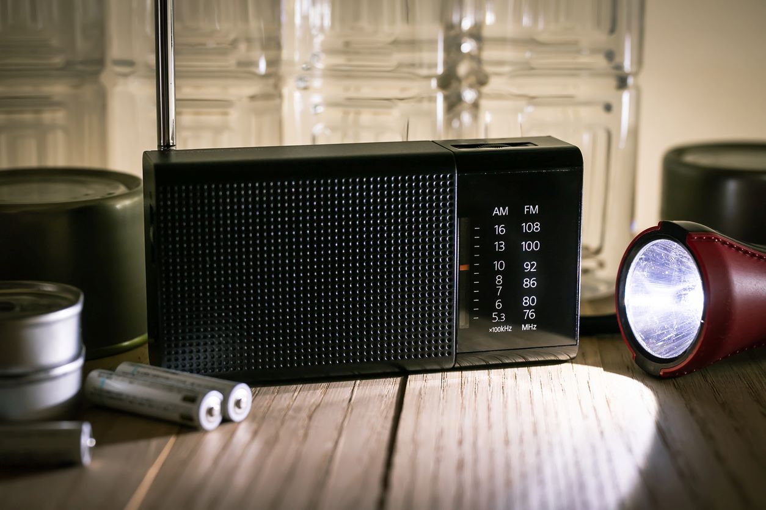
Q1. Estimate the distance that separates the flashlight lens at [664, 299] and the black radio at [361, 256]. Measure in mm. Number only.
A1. 94

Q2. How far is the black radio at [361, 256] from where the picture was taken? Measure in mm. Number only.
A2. 387

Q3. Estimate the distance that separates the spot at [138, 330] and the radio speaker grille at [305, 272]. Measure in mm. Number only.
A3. 72

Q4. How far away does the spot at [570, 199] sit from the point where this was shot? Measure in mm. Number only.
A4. 398

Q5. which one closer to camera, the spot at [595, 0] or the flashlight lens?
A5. flashlight lens

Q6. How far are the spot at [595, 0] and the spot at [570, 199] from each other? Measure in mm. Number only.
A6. 127

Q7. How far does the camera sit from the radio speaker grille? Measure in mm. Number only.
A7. 384

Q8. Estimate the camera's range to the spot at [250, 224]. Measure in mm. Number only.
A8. 378

